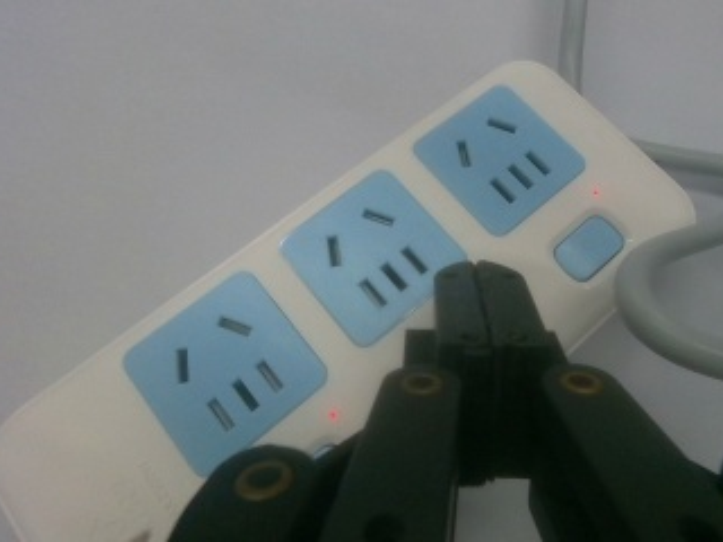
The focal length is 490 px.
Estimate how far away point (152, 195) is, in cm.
15.2
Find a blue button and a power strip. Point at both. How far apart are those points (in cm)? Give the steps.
Blue button: at (588, 247), depth ≈ 12.0 cm
Power strip: at (324, 294), depth ≈ 11.3 cm
Offset across the image ≈ 6.4 cm
Depth offset = 12.0 - 11.3 = 0.7 cm
Total distance = √(offset across the image² + depth offset²) = √(6.4² + 0.7²) = 6.4 cm
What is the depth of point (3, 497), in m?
0.098
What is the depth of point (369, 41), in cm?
17.4
